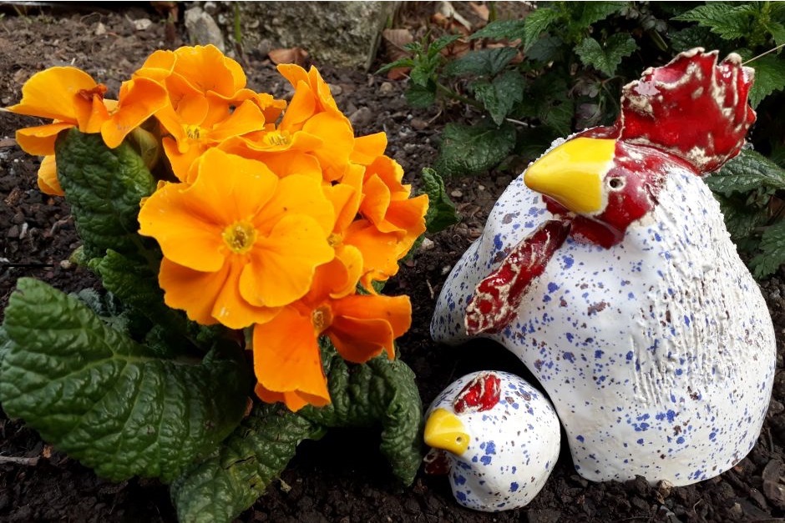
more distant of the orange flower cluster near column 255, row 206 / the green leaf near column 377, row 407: green leaf
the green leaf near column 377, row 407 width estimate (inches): 2.1
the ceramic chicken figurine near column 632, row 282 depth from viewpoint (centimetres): 43.7
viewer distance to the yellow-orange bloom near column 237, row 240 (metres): 0.392
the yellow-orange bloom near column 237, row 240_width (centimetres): 5.4
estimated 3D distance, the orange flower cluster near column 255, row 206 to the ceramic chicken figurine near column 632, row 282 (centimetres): 13.9
